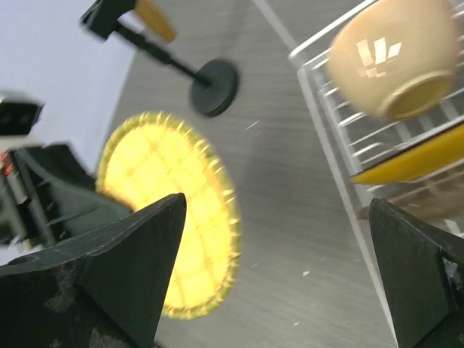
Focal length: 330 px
Tell me whether the yellow plate at (x=160, y=161) is left or right of the beige bowl at (x=393, y=54) in the image.
left

Which way does the yellow plate at (x=160, y=161) have to go in the picture to reach the beige bowl at (x=393, y=54)? Up or down?
up

Would moving the gripper ahead by 4 centimeters leave its fingertips short of the yellow plate at (x=160, y=161)?
yep

do the fingertips undershoot the beige bowl at (x=393, y=54) when the gripper goes 30 centimeters forward?
nope

